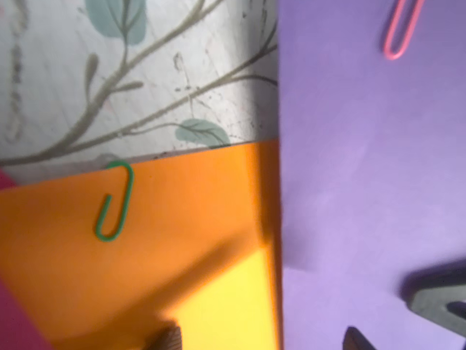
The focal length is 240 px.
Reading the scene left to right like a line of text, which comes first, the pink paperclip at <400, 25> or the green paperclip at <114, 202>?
the green paperclip
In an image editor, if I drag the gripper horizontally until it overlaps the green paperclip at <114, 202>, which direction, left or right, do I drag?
left
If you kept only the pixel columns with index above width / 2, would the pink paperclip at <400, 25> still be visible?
yes
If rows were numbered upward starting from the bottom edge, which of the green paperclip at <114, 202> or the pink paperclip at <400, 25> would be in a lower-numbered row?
the green paperclip
